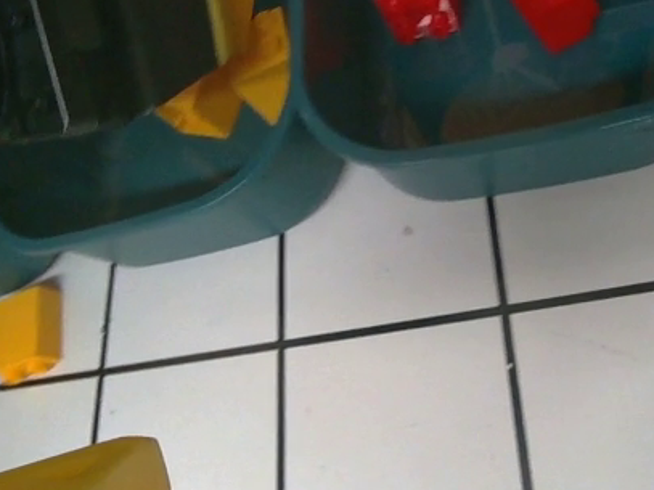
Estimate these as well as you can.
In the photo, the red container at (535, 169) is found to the right of the gripper.
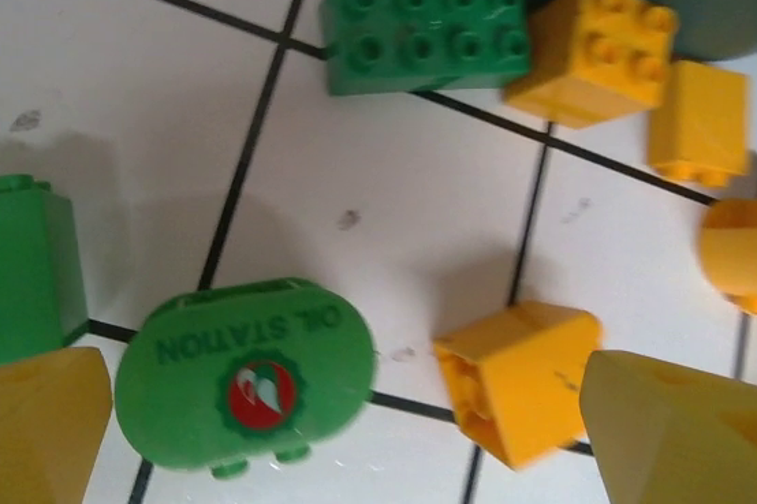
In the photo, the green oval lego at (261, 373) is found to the left of the gripper.
